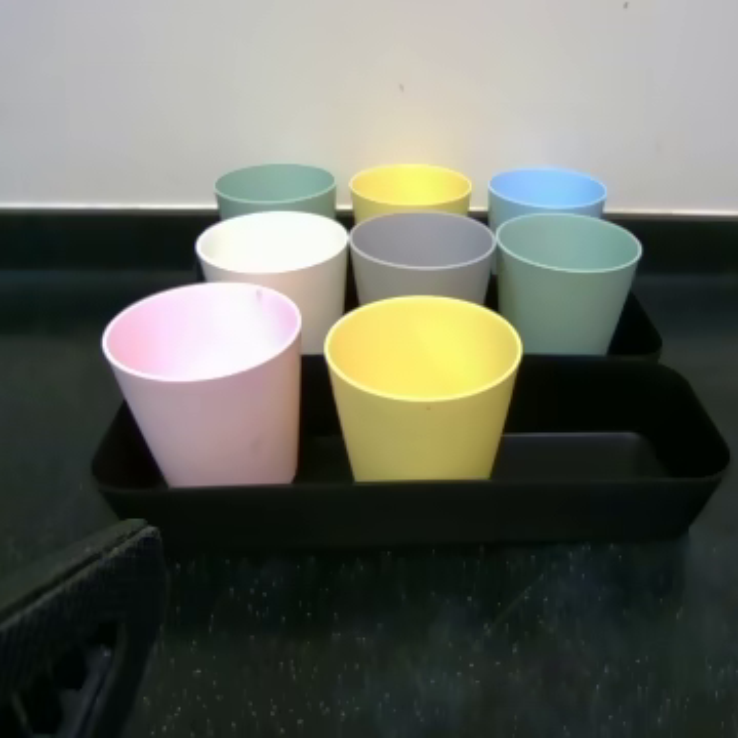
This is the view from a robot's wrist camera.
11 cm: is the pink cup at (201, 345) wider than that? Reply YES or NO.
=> NO
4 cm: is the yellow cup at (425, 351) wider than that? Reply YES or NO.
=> YES
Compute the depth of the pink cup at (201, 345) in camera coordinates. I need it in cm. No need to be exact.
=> 29 cm
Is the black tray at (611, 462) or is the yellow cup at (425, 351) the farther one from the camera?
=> the black tray
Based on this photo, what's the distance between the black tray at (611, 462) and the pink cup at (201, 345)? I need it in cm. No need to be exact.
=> 20 cm
